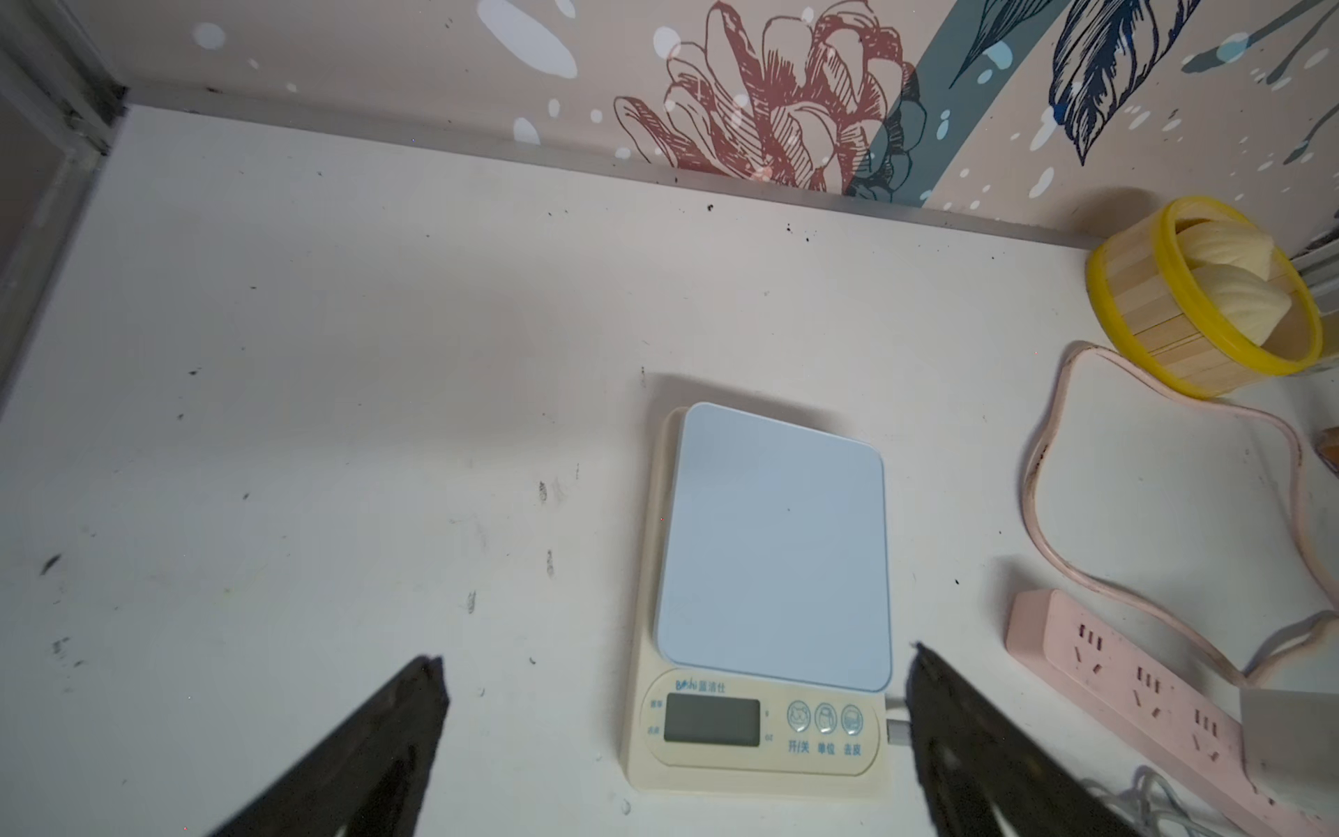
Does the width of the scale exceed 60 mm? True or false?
True.
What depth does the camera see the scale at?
Approx. 229 mm.
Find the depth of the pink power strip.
Approx. 277 mm.
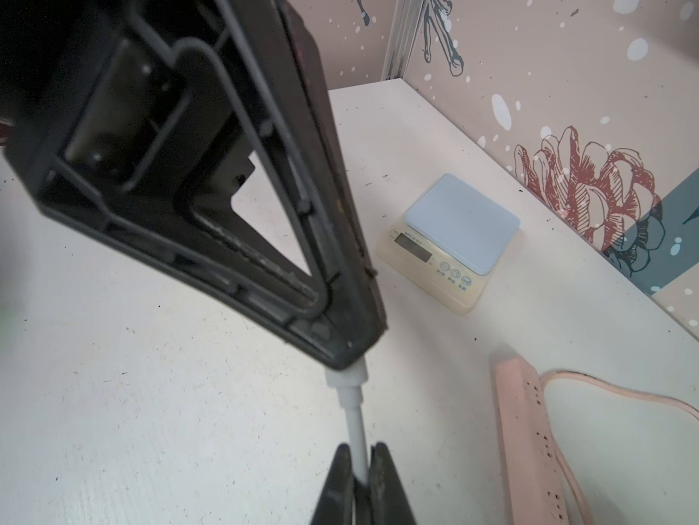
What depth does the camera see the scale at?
Approx. 402 mm.
